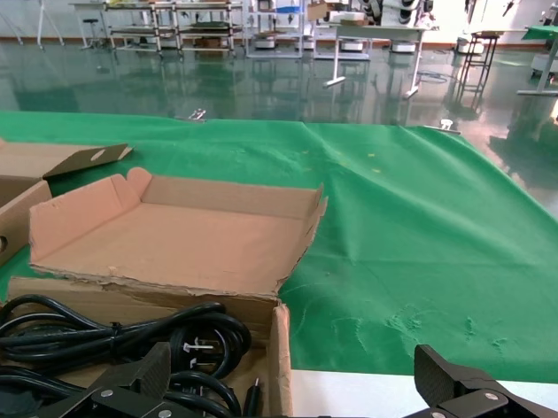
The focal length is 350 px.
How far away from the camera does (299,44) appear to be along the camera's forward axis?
15.242 feet

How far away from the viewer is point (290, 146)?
0.61 m

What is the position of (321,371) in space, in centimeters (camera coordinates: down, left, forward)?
(11.7, -3.1, 24.7)

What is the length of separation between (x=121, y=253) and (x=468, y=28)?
15.322 ft

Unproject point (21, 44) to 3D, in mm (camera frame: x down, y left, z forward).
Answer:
(-2640, 4132, 5557)

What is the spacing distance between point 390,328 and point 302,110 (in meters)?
2.99

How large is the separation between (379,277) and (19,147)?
2.095ft

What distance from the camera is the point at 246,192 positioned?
0.45 metres

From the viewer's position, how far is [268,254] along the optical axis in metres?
0.33

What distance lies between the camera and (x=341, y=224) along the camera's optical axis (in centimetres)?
40.9

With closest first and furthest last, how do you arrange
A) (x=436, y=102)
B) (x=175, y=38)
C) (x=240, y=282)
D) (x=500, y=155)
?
(x=240, y=282)
(x=500, y=155)
(x=436, y=102)
(x=175, y=38)

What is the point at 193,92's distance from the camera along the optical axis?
358.2 centimetres

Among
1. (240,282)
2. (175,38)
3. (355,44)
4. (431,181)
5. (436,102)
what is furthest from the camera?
(175,38)

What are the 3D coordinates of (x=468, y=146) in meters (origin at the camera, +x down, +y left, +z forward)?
(-0.109, -0.331, 0.598)

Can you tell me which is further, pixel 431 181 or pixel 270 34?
pixel 270 34

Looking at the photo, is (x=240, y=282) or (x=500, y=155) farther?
(x=500, y=155)

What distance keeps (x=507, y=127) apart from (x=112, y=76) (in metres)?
4.16

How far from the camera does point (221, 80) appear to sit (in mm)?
3918

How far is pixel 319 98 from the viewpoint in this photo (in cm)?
333.9

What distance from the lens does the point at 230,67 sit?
438.6 centimetres

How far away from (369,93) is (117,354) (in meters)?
3.58

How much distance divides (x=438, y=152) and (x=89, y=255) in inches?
21.06
